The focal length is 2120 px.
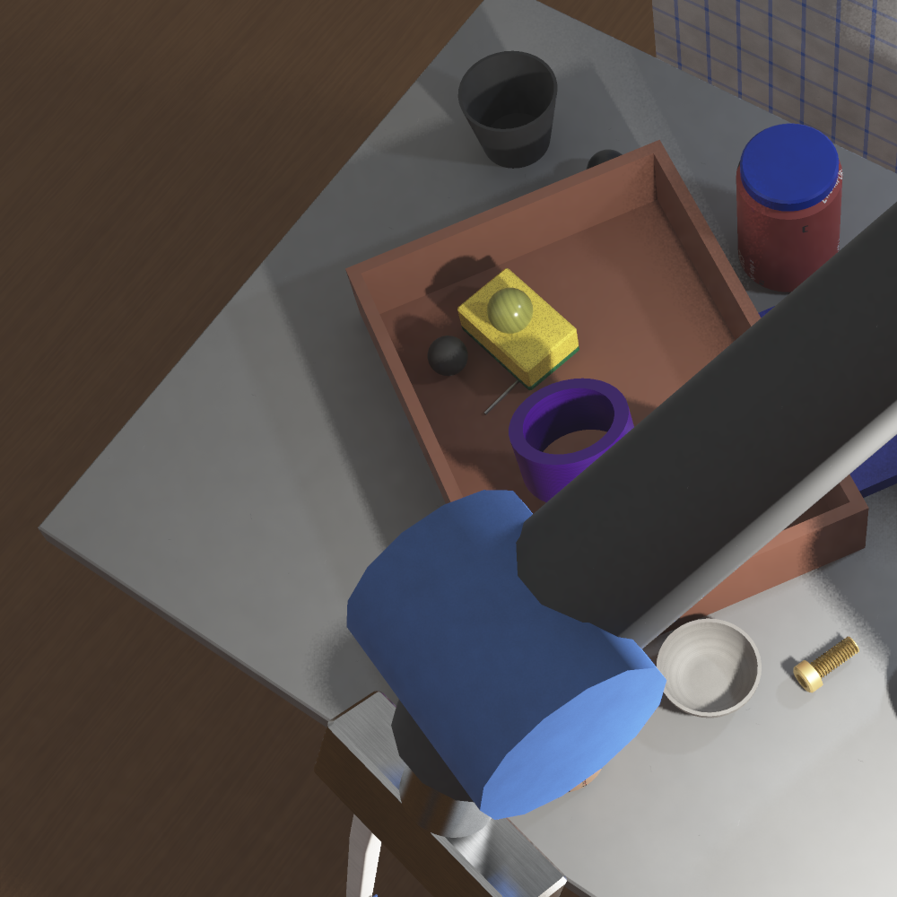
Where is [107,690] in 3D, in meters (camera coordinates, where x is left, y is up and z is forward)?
(0.404, -0.286, 2.505)

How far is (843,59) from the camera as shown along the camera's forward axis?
2.282 m

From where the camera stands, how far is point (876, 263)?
0.976m

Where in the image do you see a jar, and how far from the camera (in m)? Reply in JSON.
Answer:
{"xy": [788, 204], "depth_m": 1.742}

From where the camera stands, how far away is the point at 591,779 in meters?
1.669

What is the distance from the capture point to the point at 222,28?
9.687 feet

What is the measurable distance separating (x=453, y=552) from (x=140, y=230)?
1.883 m

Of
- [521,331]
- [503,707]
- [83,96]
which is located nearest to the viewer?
[503,707]

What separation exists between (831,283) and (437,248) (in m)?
0.895

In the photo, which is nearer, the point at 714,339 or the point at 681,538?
the point at 681,538

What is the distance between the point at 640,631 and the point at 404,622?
112 mm

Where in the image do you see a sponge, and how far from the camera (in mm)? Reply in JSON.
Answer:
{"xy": [524, 346], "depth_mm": 1824}

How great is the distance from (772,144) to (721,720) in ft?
1.577

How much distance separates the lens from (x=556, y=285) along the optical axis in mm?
1894

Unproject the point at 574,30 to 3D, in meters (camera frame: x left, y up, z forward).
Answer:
(-0.121, 0.400, 2.028)

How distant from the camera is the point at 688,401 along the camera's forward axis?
3.271 ft

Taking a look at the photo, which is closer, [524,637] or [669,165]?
[524,637]

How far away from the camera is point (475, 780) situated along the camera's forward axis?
0.983m

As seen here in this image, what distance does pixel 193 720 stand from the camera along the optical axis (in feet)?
8.108
